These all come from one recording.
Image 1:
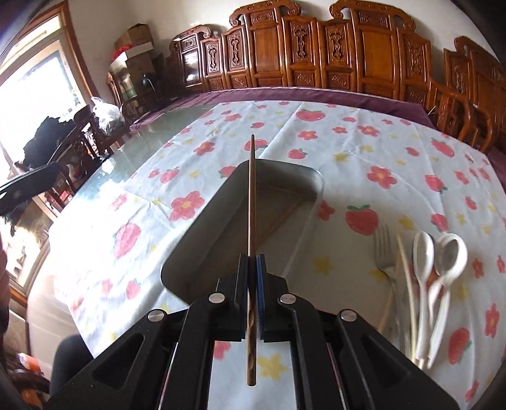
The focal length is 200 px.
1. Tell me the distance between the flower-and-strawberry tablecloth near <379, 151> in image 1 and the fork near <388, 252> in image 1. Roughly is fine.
23 cm
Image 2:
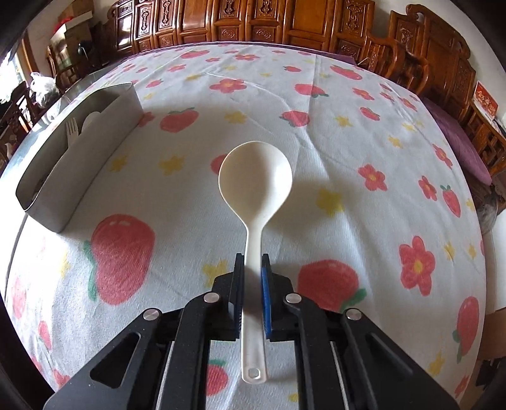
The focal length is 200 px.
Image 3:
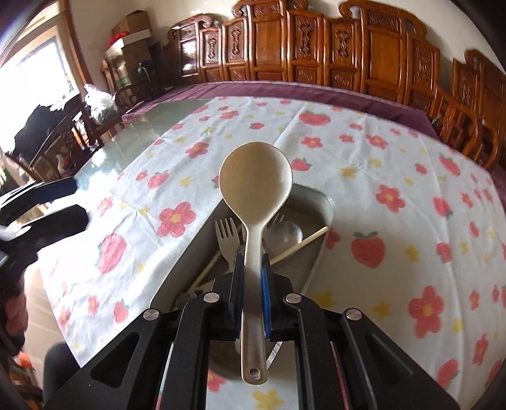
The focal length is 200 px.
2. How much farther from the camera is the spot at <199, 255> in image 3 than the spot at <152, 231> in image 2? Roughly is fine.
7 cm
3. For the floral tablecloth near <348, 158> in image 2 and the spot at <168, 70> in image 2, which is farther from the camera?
The spot at <168, 70> in image 2
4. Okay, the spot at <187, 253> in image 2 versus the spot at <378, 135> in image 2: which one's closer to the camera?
The spot at <187, 253> in image 2
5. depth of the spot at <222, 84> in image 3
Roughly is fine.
112 cm
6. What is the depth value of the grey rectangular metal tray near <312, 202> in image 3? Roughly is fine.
22 cm
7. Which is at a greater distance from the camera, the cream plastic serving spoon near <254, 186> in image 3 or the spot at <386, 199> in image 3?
The spot at <386, 199> in image 3
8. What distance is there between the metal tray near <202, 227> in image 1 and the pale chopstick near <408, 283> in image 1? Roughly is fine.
26 cm
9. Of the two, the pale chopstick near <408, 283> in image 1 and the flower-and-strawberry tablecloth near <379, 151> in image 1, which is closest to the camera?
The pale chopstick
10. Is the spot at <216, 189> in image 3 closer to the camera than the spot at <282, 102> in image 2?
No
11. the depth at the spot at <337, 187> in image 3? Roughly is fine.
28 cm
